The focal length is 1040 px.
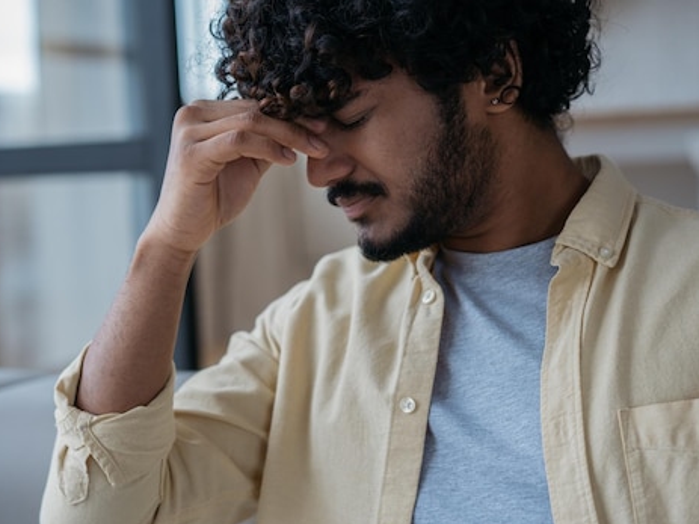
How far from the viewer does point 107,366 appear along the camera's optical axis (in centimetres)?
114

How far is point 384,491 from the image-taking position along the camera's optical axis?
1.10 m

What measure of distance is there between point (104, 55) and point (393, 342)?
165 centimetres

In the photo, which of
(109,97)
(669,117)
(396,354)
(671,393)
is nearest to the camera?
(671,393)

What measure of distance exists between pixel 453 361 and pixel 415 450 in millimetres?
110

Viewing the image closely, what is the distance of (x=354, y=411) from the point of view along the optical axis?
3.81 feet

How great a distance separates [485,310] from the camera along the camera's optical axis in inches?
45.9

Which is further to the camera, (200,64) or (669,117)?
(669,117)

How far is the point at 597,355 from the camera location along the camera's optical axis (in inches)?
41.1

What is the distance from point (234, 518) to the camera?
1.25 metres

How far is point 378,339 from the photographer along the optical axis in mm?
1199

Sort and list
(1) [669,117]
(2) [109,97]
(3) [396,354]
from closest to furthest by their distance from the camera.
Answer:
1. (3) [396,354]
2. (2) [109,97]
3. (1) [669,117]

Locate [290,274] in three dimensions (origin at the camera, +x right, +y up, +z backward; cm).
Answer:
(-28, -6, -495)

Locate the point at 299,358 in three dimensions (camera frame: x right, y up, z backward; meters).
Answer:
(-0.06, -0.11, -1.23)

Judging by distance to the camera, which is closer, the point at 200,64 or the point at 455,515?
the point at 455,515

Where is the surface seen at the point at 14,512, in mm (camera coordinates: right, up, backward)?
(-414, -310, -1285)

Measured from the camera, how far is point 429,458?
1.11 m

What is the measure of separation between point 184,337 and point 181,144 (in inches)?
38.2

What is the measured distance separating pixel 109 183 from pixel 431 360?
5.40ft

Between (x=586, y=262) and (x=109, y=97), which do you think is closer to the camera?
(x=586, y=262)

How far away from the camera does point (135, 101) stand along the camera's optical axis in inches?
91.1

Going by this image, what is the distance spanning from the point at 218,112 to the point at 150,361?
0.28 m

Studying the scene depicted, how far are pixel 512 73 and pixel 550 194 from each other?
0.15 meters
